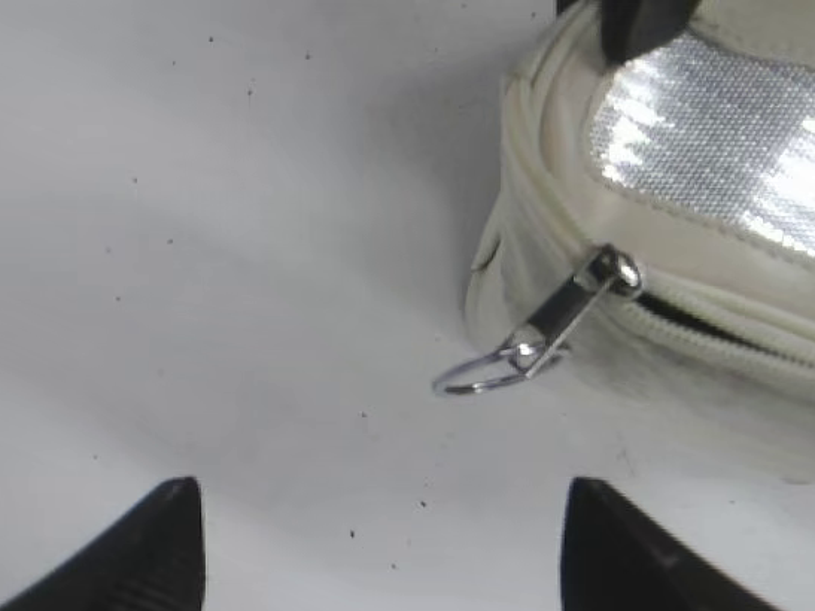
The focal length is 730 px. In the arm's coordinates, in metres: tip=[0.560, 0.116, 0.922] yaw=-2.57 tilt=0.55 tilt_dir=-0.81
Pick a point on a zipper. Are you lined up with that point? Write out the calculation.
Zipper: at (543, 336)
Where the gripper would land: (420, 501)
Offset right in the image ~ 0.030 m
Offset up in the image ~ 0.038 m
Image right, in the arm's axes = (cos(yaw), sin(yaw)) = (cos(-2.57), sin(-2.57)) = (-0.841, -0.541)
Image up, in the arm's axes = (-sin(yaw), cos(yaw)) = (0.541, -0.841)
Move = offset right * image right + offset up * image up = 0.030 * (-0.841, -0.541) + 0.038 * (0.541, -0.841) = (-0.005, -0.048) m
Goal = tip + move = (0.560, 0.116) + (-0.005, -0.048) = (0.555, 0.068) m
Distance to move = sqrt((-0.005)**2 + (-0.048)**2) = 0.048 m
Lined up (within 0.02 m)? 0.048 >= 0.02, so no
